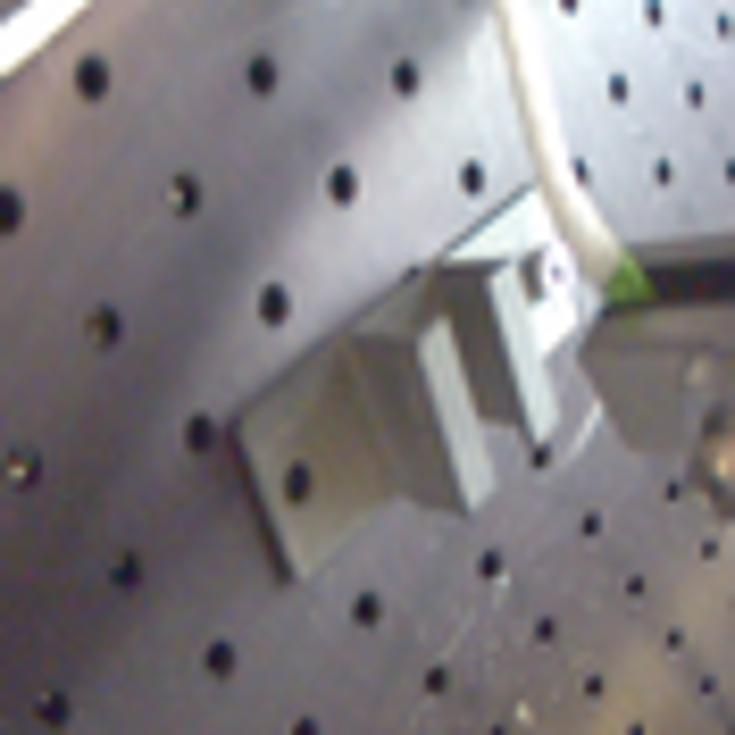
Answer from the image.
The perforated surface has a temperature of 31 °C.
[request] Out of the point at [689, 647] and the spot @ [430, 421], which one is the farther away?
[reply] the point at [689, 647]
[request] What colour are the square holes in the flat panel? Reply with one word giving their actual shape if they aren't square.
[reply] Round
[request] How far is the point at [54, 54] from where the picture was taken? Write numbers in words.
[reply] fifteen centimetres
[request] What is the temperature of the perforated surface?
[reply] 31 °C
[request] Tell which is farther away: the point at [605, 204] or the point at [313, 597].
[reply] the point at [605, 204]
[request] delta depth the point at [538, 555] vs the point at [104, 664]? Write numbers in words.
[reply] six centimetres
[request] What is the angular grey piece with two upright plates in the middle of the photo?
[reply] It looks like a metal bracket.
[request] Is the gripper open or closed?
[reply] No gripper can be clearly made out in this photo, so its state can't be told.
